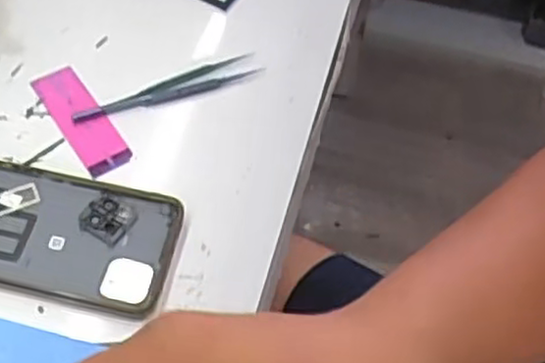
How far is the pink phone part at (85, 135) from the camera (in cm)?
47.6
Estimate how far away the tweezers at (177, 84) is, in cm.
48.5
